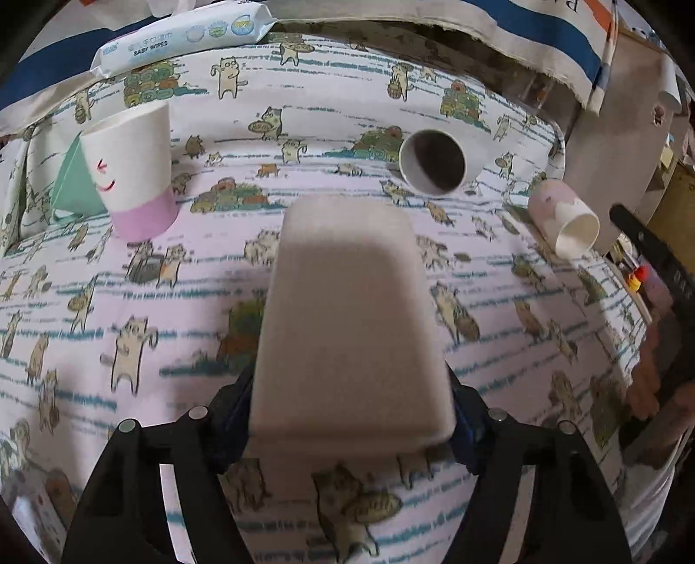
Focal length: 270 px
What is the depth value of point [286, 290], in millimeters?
100
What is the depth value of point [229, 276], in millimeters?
166
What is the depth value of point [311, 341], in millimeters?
88
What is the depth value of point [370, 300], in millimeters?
96
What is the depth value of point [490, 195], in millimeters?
393
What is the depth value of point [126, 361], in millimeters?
112
